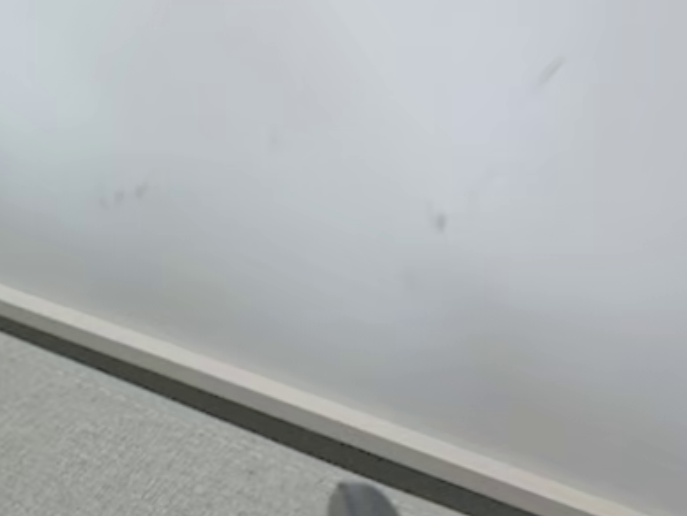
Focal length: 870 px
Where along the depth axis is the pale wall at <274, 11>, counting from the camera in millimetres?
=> 382 millimeters
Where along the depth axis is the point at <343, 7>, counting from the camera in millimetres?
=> 371 millimeters
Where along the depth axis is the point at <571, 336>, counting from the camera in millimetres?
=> 452 millimeters
